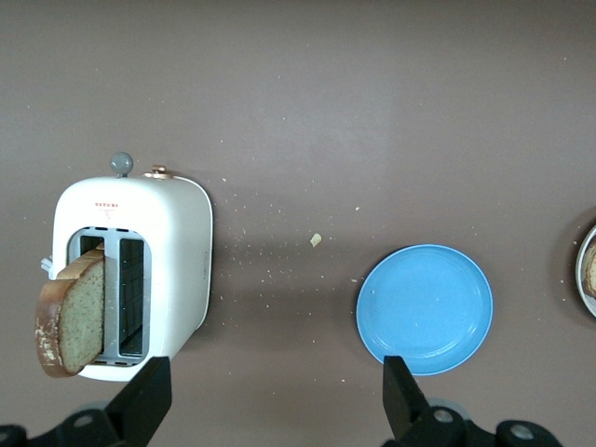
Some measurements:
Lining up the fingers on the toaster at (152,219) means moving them 14.1 cm left and 5.3 cm up.
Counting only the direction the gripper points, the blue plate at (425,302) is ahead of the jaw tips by 36.5 cm.
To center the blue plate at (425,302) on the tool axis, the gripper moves 19.4 cm right and 8.1 cm down.
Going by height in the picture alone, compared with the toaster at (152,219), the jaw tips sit lower.
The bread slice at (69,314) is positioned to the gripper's left.
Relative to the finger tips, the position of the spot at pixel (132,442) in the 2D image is lower.
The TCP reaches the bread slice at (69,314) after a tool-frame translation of 19.9 cm left, 3.0 cm down and 15.6 cm forward.
